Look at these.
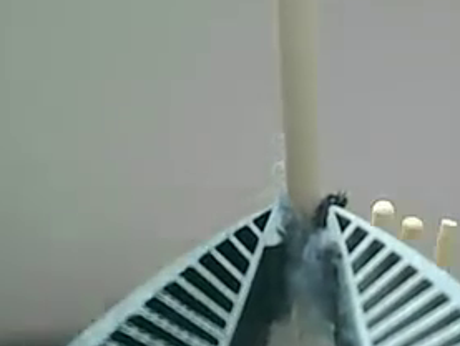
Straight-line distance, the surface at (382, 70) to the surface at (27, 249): 19.1 cm.
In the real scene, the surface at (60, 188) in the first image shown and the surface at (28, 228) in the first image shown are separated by 2.7 cm, point to point.
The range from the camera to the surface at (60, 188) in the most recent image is 36.5 cm.
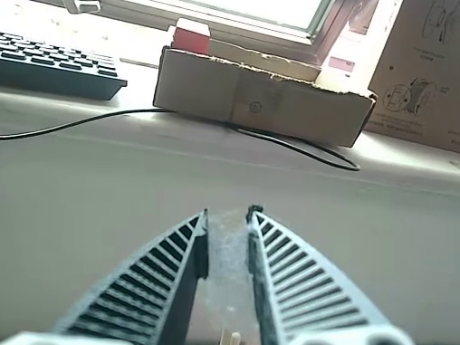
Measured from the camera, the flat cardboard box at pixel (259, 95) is 33.7 cm away.
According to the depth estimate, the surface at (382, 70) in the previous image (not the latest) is 35.0 cm from the camera.
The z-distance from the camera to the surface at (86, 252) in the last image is 40.0 cm.
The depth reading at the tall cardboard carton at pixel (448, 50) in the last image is 42.0 cm.
